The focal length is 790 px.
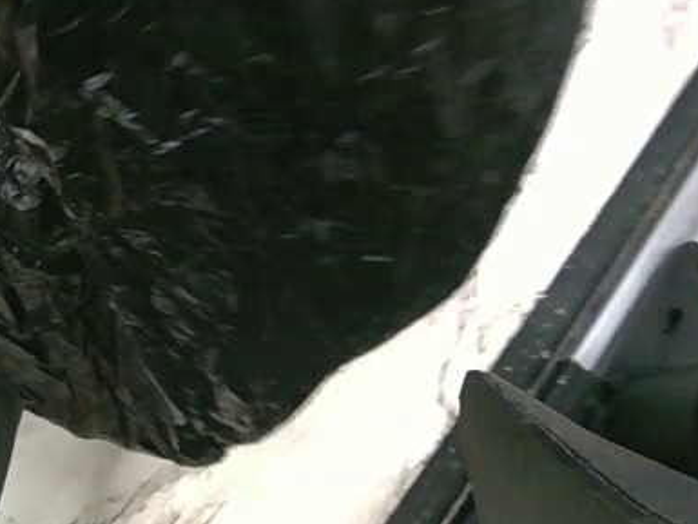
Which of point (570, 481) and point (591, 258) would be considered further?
point (591, 258)

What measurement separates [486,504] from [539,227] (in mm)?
246

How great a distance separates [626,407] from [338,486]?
0.122m

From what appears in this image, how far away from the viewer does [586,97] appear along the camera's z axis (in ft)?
1.291

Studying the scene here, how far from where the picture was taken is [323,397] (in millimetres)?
307

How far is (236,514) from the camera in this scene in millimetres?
283

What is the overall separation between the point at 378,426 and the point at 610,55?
0.225 metres

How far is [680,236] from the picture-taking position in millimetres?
392

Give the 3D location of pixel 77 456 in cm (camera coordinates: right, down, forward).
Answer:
(-9.6, 6.9, 26.7)

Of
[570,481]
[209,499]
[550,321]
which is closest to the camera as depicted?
[570,481]

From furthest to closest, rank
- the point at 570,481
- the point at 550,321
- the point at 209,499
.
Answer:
1. the point at 550,321
2. the point at 209,499
3. the point at 570,481

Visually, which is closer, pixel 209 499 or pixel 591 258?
pixel 209 499

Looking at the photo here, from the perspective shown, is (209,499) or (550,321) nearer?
(209,499)

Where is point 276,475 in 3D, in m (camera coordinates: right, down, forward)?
(-0.028, 0.081, 0.292)

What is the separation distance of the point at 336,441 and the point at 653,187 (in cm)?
20.6

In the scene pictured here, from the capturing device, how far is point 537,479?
0.109 m

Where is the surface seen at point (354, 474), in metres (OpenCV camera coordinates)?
(0.002, 0.083, 0.304)

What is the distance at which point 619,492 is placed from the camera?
0.090 metres

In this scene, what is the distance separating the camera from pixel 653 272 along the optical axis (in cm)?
38.0

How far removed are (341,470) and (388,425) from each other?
0.089 feet

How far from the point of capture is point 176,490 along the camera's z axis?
0.277m

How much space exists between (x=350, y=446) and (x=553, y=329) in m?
0.110

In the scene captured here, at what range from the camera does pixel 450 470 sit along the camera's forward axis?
0.320 meters
